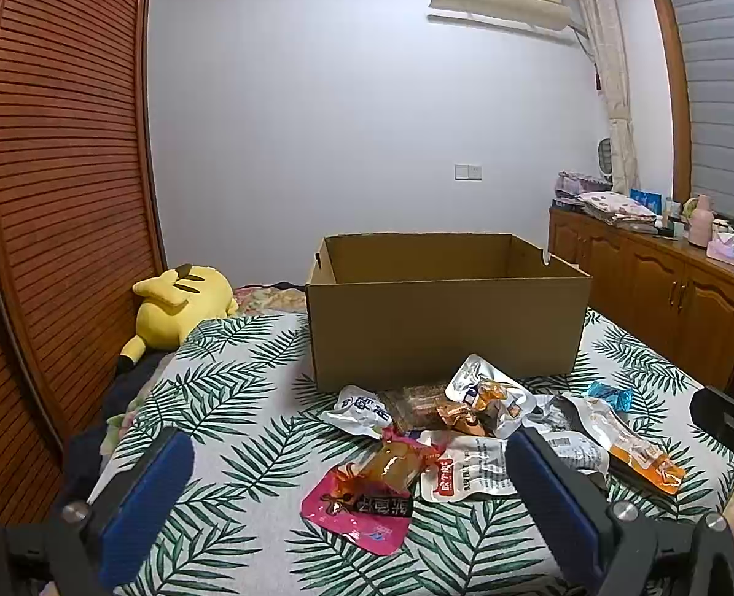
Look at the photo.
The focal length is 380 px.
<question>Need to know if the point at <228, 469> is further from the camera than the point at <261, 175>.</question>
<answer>no</answer>
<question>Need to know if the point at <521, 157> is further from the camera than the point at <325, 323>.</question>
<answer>yes</answer>
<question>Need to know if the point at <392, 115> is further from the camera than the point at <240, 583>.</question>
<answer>yes</answer>
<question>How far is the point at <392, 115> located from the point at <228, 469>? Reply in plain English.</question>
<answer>Straight-line distance, the point at <392, 115> to the point at <228, 469>: 2.1m.</answer>
